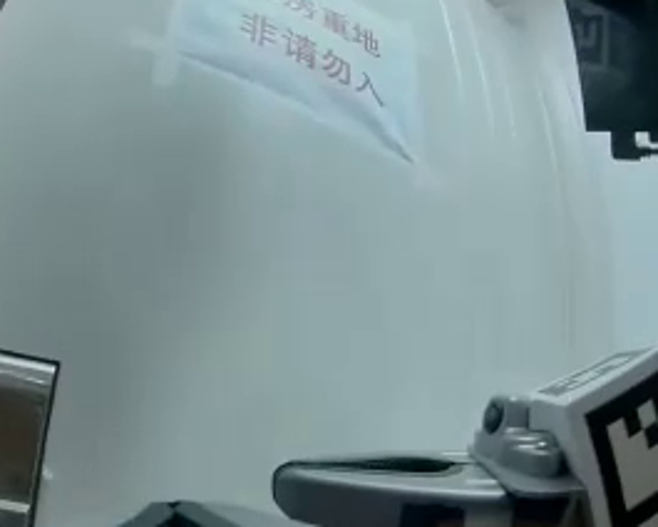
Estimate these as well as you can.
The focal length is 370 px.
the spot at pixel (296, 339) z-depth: 32.1 centimeters
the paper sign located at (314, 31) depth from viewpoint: 41.6 centimeters
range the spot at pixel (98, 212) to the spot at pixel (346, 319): 23.5 centimeters
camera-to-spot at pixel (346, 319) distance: 35.9 centimeters
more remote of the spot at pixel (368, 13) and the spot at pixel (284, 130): the spot at pixel (368, 13)
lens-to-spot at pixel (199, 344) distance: 26.5 centimeters
